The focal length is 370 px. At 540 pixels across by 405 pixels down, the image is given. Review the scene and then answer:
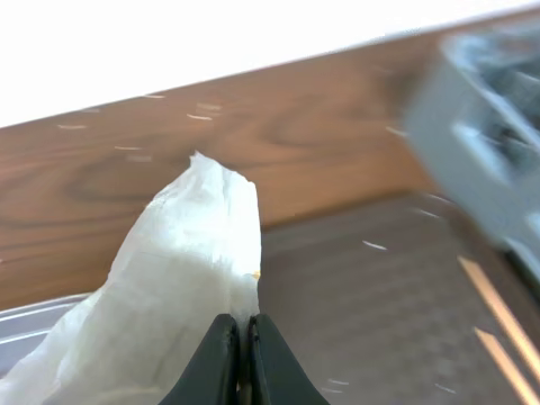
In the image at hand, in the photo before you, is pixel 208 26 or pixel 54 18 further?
pixel 208 26

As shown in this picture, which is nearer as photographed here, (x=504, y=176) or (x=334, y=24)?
(x=504, y=176)

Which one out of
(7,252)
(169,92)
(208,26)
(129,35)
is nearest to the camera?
(7,252)

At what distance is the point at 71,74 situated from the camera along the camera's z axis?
13.60 inches

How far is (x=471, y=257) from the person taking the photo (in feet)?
1.103

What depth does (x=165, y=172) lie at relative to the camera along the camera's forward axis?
1.145 feet

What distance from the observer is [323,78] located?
1.449ft

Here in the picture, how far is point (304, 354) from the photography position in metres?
0.278

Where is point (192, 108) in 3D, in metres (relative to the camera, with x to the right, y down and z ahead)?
(-0.085, -0.103, 0.395)

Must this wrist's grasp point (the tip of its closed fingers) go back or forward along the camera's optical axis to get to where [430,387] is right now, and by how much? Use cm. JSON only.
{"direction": "forward", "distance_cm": 18.3}

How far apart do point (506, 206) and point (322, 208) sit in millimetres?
151

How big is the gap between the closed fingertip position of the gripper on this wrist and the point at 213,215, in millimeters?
34

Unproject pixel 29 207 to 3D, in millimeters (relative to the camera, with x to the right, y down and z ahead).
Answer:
(-217, 5, 314)

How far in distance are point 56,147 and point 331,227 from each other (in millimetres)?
279

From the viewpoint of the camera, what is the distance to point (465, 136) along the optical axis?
1.102 feet

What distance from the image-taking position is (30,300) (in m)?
0.274

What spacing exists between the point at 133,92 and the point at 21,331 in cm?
25.8

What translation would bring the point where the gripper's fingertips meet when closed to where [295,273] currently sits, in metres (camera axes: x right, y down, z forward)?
(0.029, 0.026, 0.215)

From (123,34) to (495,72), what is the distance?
1.231ft

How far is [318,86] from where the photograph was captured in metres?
0.434

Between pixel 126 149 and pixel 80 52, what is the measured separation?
0.099 metres

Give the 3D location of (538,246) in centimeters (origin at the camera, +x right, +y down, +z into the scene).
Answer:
(20.9, 3.5, 29.9)

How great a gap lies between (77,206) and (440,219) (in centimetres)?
33.7

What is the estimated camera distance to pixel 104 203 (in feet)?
1.067

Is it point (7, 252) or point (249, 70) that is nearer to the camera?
point (7, 252)

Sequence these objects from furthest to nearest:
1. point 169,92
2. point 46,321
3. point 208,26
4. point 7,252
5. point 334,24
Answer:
point 334,24 → point 169,92 → point 208,26 → point 7,252 → point 46,321

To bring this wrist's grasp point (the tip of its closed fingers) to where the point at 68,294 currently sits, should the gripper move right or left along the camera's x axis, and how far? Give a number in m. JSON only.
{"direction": "left", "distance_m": 0.154}
